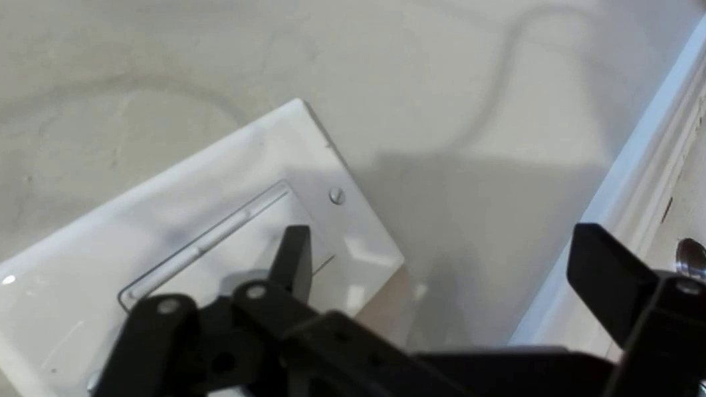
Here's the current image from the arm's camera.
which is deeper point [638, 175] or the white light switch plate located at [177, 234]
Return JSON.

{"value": "point [638, 175]"}

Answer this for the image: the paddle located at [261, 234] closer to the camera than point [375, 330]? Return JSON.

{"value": true}

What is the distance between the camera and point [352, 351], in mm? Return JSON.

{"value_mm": 88}

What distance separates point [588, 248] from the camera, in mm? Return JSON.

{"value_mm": 151}

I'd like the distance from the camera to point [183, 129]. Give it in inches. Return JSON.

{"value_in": 6.4}

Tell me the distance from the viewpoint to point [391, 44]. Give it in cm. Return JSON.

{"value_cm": 23.5}

